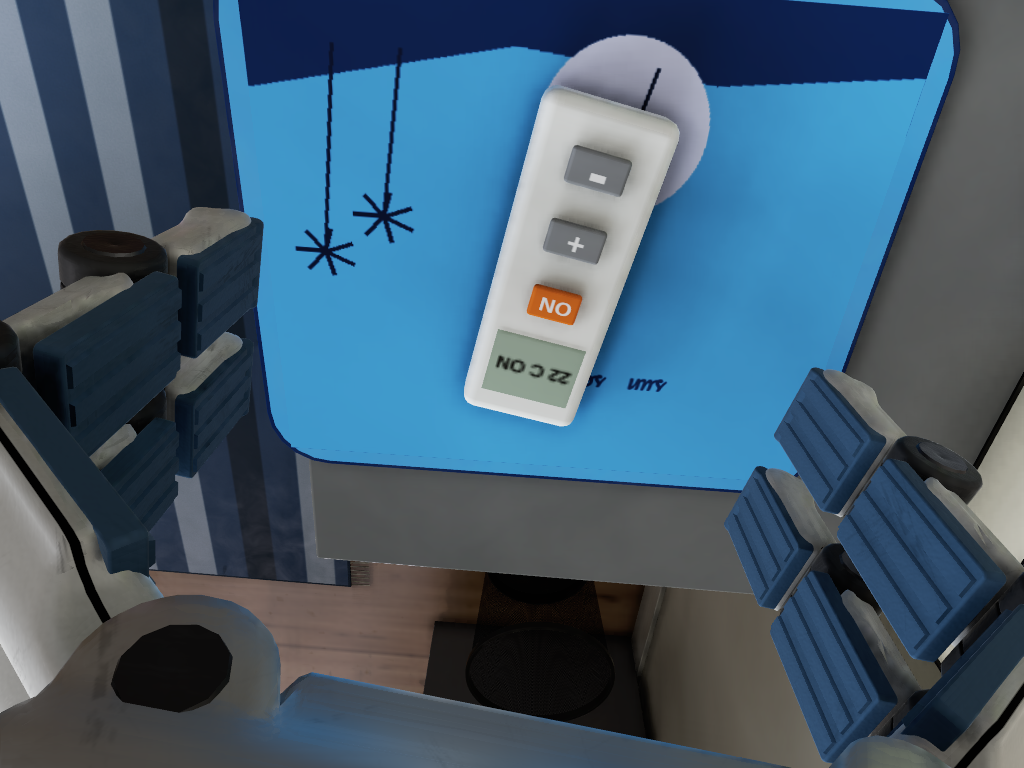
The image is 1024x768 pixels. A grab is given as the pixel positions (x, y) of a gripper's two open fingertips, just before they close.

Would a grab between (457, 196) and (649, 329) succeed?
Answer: Yes

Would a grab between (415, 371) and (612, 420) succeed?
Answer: No

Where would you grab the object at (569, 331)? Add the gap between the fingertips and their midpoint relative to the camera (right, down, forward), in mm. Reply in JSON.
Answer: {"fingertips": [[468, 243], [644, 290]], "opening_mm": 68, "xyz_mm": [17, -43, 240]}

